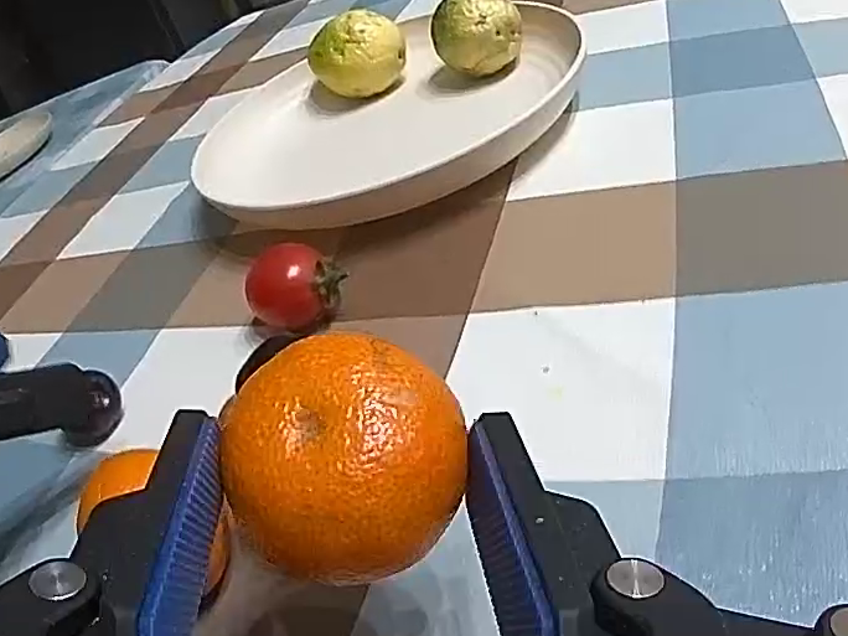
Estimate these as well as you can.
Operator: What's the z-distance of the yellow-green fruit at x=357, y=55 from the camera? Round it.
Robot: 0.39m
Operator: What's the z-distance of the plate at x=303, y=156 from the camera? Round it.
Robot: 0.38m
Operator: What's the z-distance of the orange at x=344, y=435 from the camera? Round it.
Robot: 0.11m
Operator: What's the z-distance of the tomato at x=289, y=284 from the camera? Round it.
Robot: 0.25m
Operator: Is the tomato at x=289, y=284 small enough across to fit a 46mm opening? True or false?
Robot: true
